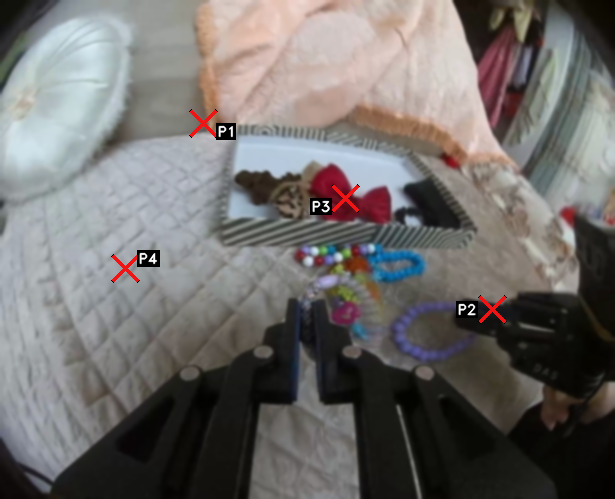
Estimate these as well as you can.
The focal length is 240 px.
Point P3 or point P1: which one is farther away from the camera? point P1
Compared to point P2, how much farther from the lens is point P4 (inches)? 1.4
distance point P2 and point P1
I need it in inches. 21.5
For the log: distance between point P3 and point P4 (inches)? 9.7
